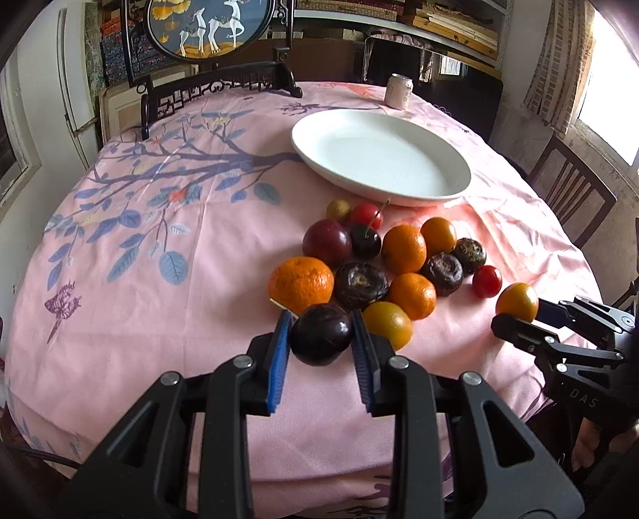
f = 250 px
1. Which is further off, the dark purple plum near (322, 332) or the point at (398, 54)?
point at (398, 54)
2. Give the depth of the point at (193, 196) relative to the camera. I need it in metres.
0.251
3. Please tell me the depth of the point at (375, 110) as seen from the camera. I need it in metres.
0.480
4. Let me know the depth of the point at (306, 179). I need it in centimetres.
28.1
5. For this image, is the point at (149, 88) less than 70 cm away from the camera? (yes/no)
Yes.
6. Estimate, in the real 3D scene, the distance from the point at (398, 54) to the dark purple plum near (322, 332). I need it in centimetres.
321.3
